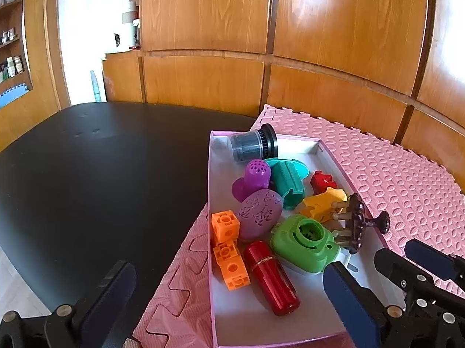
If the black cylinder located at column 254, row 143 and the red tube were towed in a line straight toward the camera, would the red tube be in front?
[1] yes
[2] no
[1] yes
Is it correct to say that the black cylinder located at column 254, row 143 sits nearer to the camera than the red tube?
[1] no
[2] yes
[1] no
